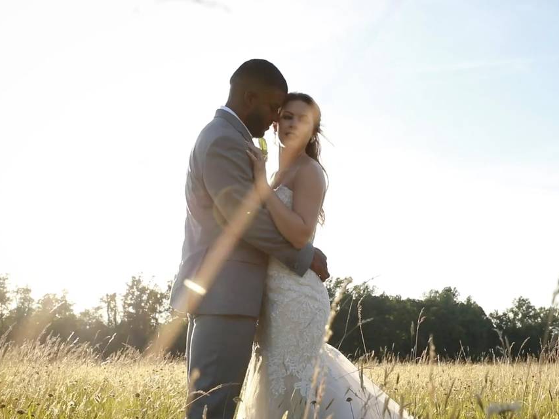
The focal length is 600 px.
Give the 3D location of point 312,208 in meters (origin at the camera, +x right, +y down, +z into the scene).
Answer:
(0.24, -0.01, 4.25)

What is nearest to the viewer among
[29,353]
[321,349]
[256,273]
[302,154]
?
[321,349]

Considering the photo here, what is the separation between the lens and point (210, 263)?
3872 millimetres

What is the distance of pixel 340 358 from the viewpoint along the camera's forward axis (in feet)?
15.2

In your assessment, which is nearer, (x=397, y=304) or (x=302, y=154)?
(x=302, y=154)

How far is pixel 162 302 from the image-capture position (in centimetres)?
7152

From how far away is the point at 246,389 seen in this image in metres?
4.53

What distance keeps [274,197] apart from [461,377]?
589cm

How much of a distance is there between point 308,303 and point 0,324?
60.8m

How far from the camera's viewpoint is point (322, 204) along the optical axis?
4416 mm

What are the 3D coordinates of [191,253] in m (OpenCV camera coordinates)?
(-0.58, 0.29, 3.96)

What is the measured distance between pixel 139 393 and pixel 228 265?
6.20ft

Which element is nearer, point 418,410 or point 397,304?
point 418,410

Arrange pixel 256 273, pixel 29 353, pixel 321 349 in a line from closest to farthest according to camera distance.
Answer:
pixel 321 349 → pixel 256 273 → pixel 29 353

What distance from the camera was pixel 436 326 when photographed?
65486 mm

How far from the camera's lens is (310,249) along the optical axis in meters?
4.22

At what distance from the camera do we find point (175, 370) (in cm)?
1135

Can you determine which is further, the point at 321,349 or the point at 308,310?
the point at 308,310

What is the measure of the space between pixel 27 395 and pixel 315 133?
3368 mm

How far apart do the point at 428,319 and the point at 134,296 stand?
3480 centimetres

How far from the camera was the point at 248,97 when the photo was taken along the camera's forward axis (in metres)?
4.20

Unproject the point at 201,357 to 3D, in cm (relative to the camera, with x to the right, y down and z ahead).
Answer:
(-49, 93, 378)

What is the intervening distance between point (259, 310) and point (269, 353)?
33 cm
